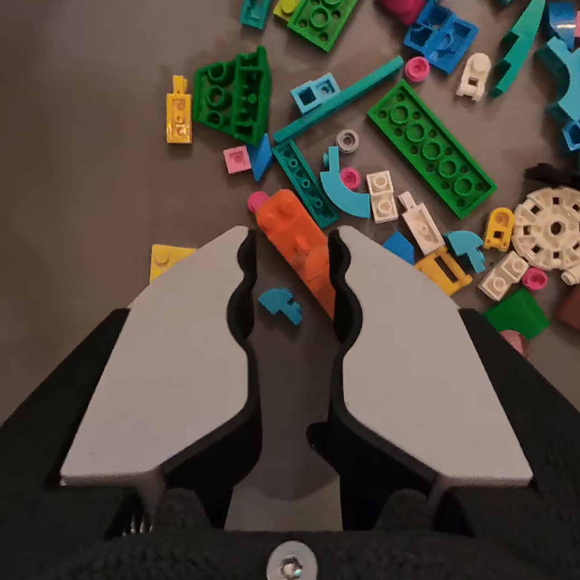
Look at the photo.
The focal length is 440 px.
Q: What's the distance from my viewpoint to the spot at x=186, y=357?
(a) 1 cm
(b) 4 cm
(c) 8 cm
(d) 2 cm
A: (c)
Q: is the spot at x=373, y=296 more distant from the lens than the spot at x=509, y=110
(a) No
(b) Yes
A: (a)
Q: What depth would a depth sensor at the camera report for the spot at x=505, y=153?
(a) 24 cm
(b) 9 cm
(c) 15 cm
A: (c)
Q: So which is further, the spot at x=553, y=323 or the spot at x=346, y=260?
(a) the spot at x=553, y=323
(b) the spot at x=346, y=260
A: (a)
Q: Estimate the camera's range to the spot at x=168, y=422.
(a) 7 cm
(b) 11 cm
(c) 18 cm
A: (a)
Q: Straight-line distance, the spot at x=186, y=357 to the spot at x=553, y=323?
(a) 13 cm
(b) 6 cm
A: (a)
